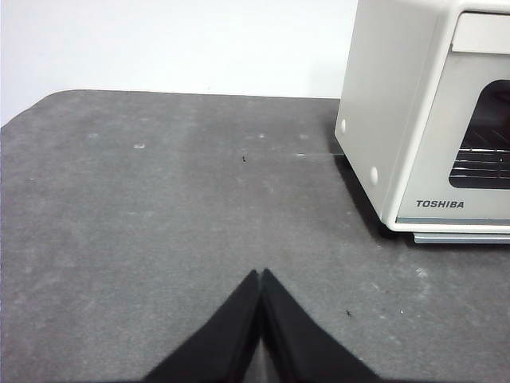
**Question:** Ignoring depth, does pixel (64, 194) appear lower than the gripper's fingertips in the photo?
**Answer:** No.

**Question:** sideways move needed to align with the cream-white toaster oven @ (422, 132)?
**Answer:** 11.9 cm to the right, approximately.

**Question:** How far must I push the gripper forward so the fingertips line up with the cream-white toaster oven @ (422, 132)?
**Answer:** Roughly 16.4 cm ahead of the tips.

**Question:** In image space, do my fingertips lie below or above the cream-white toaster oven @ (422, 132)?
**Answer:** In the frame, the fingertips are below the cream-white toaster oven @ (422, 132).

